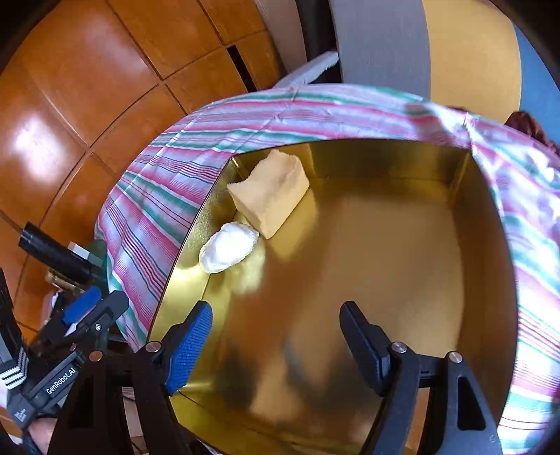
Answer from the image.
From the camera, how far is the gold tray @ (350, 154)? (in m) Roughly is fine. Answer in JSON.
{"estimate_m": 0.20}
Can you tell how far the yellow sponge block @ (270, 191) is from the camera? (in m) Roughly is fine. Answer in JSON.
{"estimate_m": 0.20}
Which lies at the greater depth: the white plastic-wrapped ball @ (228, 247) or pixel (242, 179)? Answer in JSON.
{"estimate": "pixel (242, 179)"}
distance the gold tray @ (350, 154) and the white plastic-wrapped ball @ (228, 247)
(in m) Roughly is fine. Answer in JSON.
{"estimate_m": 0.16}
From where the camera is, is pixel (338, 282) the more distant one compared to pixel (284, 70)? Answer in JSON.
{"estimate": false}
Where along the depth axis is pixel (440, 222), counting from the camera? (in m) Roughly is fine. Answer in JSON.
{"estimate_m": 0.16}
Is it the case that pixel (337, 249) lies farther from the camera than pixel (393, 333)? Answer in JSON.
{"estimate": true}
